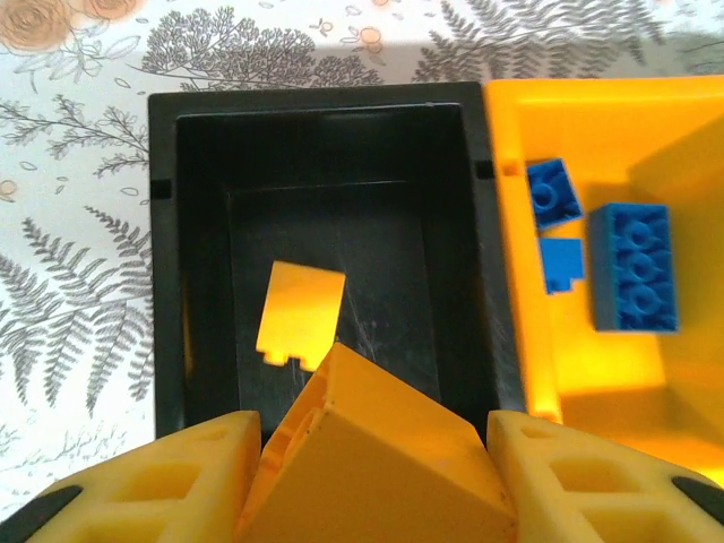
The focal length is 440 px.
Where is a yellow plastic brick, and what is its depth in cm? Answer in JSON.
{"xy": [298, 328], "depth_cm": 18.7}
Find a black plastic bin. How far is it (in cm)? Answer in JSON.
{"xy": [365, 183], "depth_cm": 23.1}
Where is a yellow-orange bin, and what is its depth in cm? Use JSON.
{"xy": [635, 140], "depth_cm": 20.5}
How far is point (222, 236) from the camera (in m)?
0.21
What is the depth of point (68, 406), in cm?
20.6
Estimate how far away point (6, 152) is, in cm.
22.0
